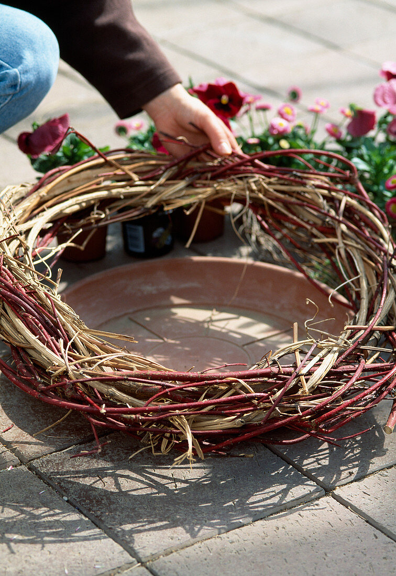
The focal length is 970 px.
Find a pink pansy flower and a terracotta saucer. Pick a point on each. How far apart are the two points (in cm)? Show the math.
Pink pansy flower: at (220, 97), depth ≈ 125.4 cm
Terracotta saucer: at (202, 309), depth ≈ 115.9 cm
Gap across the image ≈ 27.3 cm
Depth gap = 125.4 − 115.9 = 9.5 cm
Distance = √(gap across the image² + depth gap²) = √(27.3² + 9.5²) = 28.9 cm
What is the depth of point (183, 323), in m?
1.128
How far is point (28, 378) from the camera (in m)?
0.910
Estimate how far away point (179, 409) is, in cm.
87.9
